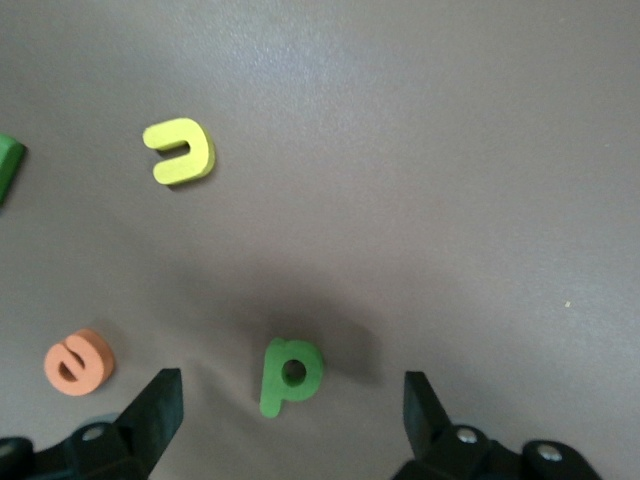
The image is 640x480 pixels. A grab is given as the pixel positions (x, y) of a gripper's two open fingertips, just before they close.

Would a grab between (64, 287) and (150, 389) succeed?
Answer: No

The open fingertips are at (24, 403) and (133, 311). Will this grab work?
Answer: Yes

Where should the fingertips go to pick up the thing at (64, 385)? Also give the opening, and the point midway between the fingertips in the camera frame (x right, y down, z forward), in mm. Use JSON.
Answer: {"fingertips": [[50, 317], [113, 406]], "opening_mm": 48, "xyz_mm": [-105, 53, 167]}

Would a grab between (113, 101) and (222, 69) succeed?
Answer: No

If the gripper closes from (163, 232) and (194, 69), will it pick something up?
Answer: Yes

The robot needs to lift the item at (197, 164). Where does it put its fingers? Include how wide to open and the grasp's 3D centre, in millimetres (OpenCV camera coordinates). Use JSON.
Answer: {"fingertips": [[131, 166], [239, 137]], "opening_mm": 46, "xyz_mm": [-56, -36, 156]}

